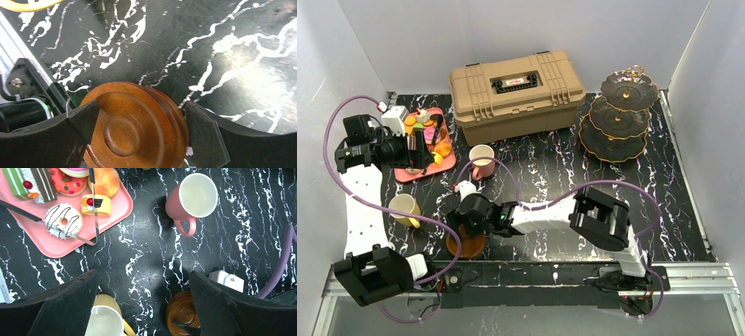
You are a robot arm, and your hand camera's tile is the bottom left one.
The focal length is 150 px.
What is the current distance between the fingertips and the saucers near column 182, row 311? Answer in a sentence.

The Euclidean distance from the gripper fingertips to the saucers near column 182, row 311 is 25.7 centimeters.

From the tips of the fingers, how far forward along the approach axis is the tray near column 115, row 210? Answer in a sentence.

The tray near column 115, row 210 lies ahead of the gripper tips, along the gripper axis, by 21.4 centimeters.

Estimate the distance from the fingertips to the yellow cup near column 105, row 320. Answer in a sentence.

From the end effector fingertips to the yellow cup near column 105, row 320 it is 16.0 centimeters.

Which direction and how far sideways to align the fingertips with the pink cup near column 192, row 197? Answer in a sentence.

The lateral move that lines the hand up with the pink cup near column 192, row 197 is 10.0 centimeters right.

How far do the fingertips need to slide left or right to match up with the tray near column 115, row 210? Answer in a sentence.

The horizontal offset in the image from the tool tip to the tray near column 115, row 210 is 6.6 centimeters left.

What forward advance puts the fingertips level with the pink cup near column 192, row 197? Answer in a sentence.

The forward offset of the pink cup near column 192, row 197 from the gripper's fingertips along the approach axis is 20.8 centimeters.

